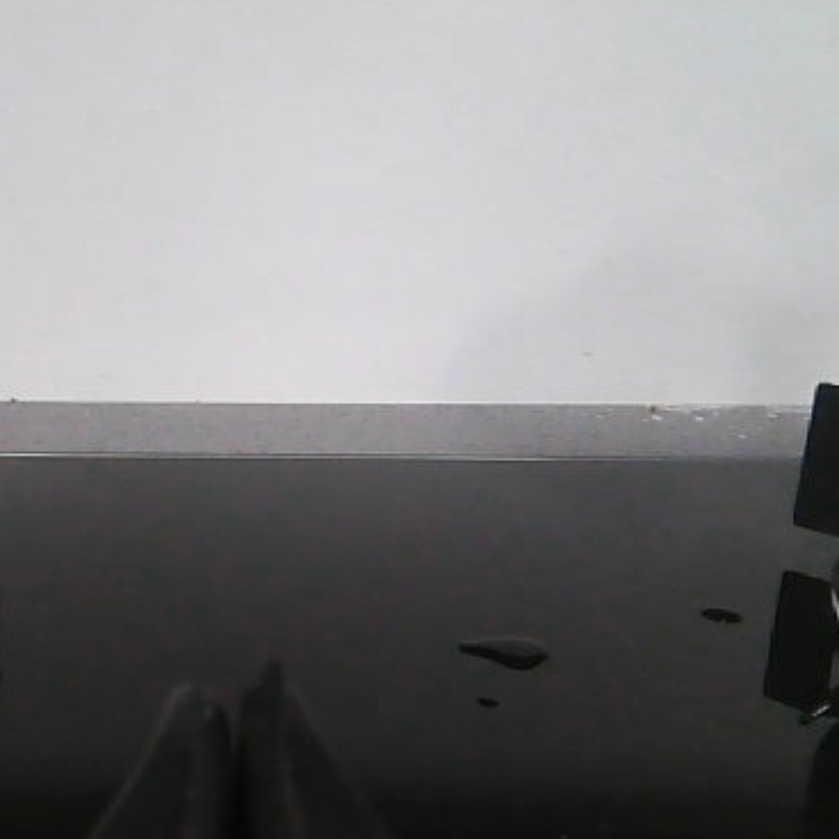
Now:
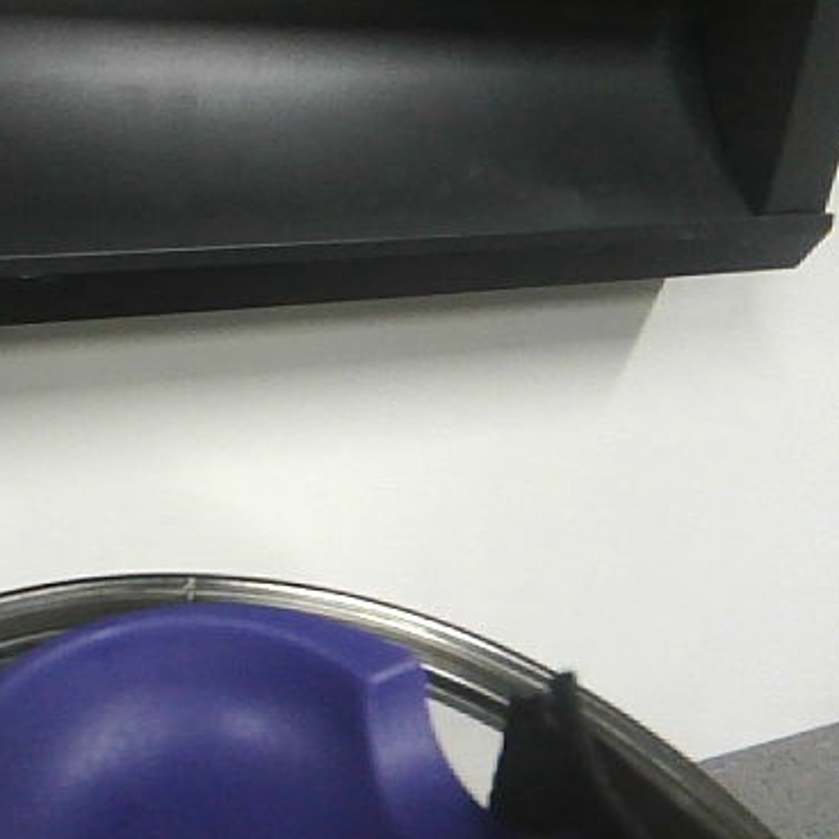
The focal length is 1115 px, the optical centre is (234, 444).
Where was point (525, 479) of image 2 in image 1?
out of view
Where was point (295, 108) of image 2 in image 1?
out of view
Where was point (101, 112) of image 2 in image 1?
out of view
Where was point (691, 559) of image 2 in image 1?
out of view
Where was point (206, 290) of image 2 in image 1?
out of view
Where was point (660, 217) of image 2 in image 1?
out of view
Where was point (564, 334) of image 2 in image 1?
out of view
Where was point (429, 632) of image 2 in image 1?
out of view
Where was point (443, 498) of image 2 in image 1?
out of view
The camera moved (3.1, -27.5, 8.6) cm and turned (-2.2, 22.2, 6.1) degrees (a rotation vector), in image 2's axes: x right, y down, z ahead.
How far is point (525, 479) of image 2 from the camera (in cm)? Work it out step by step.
Same point in image 1: out of view, so can't triangulate
Depth by eye ≈ 52.1 cm
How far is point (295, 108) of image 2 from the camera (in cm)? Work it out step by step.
Same point in image 1: out of view, so can't triangulate
Depth by eye ≈ 38.4 cm
